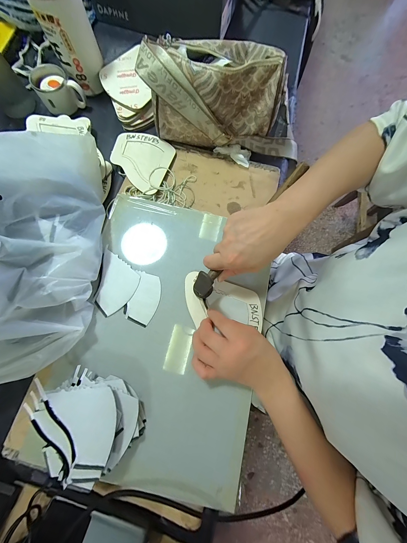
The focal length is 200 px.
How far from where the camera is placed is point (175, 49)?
301 millimetres

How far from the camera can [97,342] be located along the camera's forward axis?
0.976ft

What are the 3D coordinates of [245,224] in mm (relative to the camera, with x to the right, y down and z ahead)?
(53, -59, 254)

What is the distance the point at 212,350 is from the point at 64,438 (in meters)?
0.192

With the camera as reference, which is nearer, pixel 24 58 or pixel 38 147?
pixel 38 147

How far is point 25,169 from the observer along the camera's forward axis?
9.66 inches

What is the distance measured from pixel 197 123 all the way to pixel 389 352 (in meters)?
0.413

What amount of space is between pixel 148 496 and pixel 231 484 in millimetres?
105

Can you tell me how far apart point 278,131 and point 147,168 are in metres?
0.311

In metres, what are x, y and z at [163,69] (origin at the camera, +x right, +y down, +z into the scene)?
(-0.059, -0.296, 0.297)

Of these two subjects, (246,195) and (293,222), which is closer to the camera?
(293,222)

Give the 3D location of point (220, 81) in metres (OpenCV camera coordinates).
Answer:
(0.025, -0.281, 0.299)

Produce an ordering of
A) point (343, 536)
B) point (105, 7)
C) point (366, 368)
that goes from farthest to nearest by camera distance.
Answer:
point (105, 7) > point (343, 536) > point (366, 368)

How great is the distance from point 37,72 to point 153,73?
0.894 feet

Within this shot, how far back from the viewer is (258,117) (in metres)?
0.358

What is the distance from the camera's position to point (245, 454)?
0.890m

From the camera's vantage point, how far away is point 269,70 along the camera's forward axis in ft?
1.031

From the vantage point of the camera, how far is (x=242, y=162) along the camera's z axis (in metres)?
0.396

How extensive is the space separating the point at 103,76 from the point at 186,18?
0.740 feet

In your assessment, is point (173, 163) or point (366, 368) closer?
point (366, 368)

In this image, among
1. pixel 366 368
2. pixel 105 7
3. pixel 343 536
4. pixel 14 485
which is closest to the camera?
pixel 366 368

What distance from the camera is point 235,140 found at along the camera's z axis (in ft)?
1.282

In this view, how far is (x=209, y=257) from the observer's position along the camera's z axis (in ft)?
0.900
